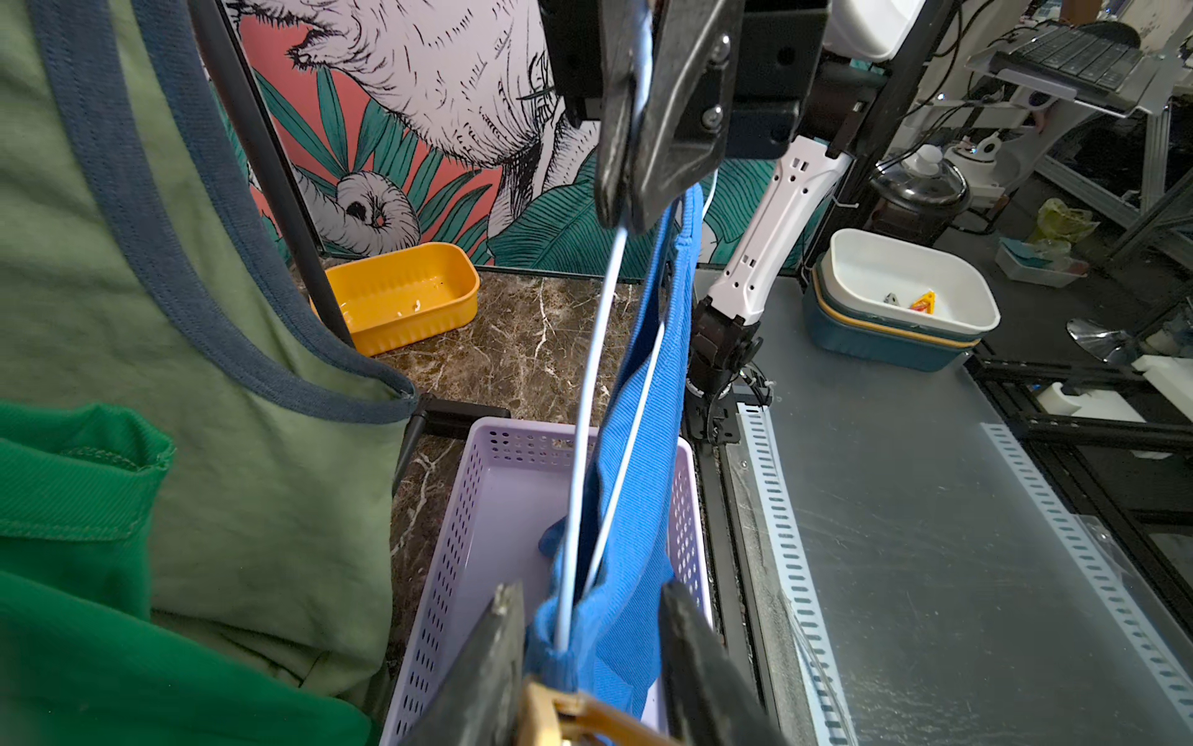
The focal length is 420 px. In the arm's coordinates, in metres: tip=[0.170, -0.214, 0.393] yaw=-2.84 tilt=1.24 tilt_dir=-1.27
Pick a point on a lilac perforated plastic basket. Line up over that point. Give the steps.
Lilac perforated plastic basket: at (507, 501)
Spot straight below the gripper: (586, 610)
Offset right in the picture: about -0.090 m
Offset up in the picture: about 0.213 m
Picture right, in the arm's axes = (cos(yaw), sin(yaw)) = (cos(-2.84), sin(-2.84)) = (-0.955, -0.297)
Picture up, in the arm's axes = (-sin(yaw), cos(yaw)) = (0.297, -0.955)
Move = offset right * picture right + offset up * picture up = -0.090 * (-0.955, -0.297) + 0.213 * (0.297, -0.955) = (0.149, -0.177) m
Goal = tip + move = (0.170, -0.214) + (0.149, -0.177) = (0.319, -0.391) m
Distance to move = sqrt(0.149^2 + (-0.177)^2) = 0.231 m
Already lined up (within 0.02 m)? 0.231 >= 0.02, so no
